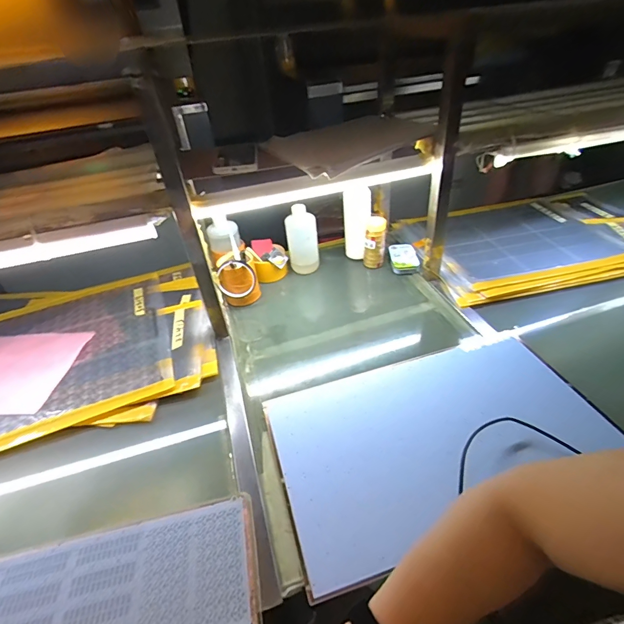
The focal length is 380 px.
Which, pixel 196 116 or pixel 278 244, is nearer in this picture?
pixel 278 244

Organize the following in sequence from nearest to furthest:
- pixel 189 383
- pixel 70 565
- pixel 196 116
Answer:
pixel 70 565
pixel 189 383
pixel 196 116

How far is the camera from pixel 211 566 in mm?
460

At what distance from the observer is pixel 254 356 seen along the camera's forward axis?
762mm

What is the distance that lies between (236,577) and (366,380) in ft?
1.133

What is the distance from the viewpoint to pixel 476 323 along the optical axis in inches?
30.83

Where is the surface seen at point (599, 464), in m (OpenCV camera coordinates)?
(0.209, 0.111, 0.275)

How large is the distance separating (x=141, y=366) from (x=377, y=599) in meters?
0.572

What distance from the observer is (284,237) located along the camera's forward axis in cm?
92.2

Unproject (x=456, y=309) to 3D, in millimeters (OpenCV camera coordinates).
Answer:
(310, -5, 809)

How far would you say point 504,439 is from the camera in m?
0.563

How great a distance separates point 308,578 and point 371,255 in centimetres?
68.3

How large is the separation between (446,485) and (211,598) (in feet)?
1.079

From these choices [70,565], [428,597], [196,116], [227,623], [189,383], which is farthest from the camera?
[196,116]

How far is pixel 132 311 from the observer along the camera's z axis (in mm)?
857

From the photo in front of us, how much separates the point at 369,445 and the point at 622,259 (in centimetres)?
84.2

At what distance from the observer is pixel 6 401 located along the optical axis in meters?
0.700

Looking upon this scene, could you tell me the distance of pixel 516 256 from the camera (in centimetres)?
98.2

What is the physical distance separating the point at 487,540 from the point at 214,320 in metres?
0.589

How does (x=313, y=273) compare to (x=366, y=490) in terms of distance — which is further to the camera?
(x=313, y=273)

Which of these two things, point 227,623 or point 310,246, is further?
point 310,246

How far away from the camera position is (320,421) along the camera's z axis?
24.10 inches

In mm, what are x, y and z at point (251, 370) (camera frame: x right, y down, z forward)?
(-117, 114, 734)
